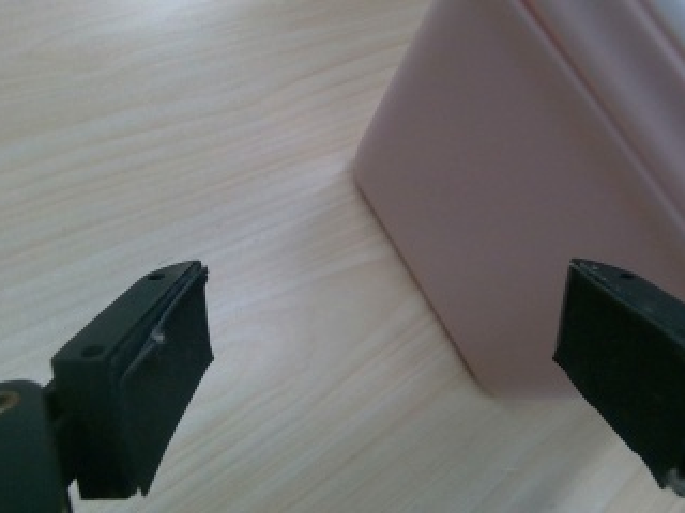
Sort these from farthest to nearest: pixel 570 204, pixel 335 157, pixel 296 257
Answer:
1. pixel 335 157
2. pixel 296 257
3. pixel 570 204

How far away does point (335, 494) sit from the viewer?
0.18m

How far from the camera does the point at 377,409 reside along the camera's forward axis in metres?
0.20

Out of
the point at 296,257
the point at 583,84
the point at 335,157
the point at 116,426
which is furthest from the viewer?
the point at 335,157

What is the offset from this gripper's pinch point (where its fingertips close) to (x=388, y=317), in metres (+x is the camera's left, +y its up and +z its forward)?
(-0.013, -0.021, 0.105)

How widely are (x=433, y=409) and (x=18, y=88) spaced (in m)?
0.24

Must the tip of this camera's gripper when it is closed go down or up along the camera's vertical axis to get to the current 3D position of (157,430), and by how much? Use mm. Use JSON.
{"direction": "down", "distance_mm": 20}

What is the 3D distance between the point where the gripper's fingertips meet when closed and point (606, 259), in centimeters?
7.2

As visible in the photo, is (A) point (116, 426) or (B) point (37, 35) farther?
(B) point (37, 35)

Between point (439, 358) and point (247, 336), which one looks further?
point (439, 358)

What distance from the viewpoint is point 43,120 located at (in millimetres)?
204

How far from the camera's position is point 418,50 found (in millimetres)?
162

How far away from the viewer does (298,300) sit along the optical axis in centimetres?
20.9

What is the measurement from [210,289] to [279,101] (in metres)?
0.11

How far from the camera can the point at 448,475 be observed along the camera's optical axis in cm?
20.1

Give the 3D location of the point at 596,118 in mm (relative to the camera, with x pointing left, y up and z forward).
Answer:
(-66, 36, 120)

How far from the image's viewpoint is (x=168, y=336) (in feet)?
0.25

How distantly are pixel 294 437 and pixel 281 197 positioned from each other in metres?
0.11

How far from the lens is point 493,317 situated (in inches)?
7.52

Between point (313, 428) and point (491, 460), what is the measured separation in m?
0.08

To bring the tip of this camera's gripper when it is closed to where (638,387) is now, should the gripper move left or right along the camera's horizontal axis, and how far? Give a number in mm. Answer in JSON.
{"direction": "right", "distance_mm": 38}

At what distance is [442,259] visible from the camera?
20.3 cm

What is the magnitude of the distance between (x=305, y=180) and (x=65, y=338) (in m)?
0.12

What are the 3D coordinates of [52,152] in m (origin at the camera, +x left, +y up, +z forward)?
(0.127, 0.045, 0.200)

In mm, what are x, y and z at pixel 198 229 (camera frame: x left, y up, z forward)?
(65, 12, 207)

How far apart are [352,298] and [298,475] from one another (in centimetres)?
7.9

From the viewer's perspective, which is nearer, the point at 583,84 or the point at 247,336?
the point at 583,84
